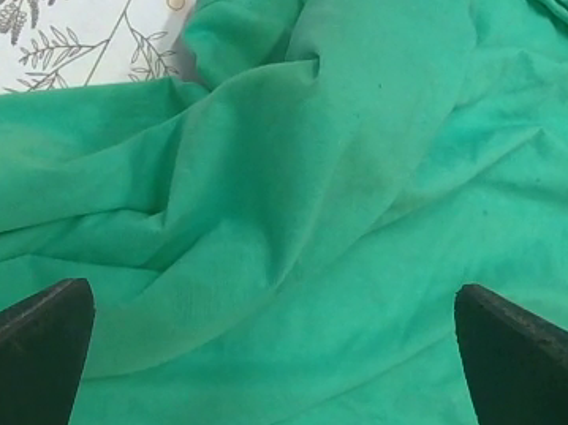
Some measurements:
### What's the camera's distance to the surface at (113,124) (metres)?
Roughly 0.256 m.

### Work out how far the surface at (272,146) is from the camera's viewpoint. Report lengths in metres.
Around 0.218 m.

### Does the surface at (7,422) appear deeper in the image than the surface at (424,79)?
no

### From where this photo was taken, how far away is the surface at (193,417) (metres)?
The camera is 0.258 m from the surface at (193,417).

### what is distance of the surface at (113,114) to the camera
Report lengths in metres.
Its depth is about 0.257 m.

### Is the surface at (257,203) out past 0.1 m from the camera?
yes

